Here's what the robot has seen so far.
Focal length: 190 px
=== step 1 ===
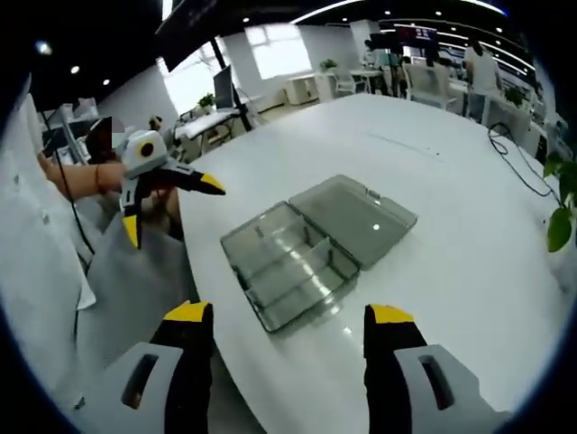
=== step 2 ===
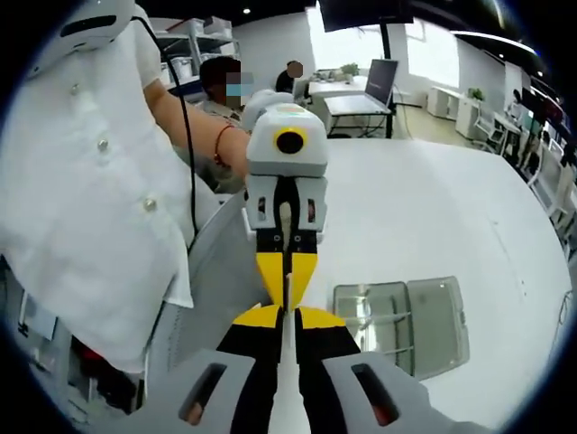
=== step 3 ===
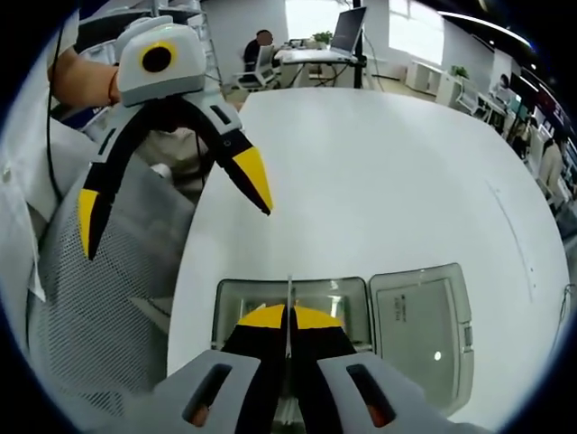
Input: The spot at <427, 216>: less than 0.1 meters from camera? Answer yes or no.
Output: no
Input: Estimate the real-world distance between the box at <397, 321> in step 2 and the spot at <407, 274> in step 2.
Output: The distance is about 0.092 meters.
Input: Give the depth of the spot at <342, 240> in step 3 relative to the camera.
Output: That's 0.203 meters.
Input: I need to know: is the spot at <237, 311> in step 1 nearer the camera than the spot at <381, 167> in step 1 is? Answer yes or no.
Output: yes
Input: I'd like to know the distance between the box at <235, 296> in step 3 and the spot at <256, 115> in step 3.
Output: I get 0.418 meters.
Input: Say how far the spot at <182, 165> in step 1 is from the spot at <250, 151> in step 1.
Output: 0.356 meters or so.
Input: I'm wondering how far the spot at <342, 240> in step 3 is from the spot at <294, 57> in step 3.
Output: They're about 0.680 meters apart.
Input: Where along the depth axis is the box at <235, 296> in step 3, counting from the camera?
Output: Close to 0.142 meters.
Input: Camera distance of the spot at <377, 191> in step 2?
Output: That's 0.460 meters.
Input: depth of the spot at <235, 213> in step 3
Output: 0.238 meters.
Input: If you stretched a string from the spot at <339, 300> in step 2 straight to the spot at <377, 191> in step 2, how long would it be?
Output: They're about 0.307 meters apart.
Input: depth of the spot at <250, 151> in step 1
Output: Estimated at 0.599 meters.
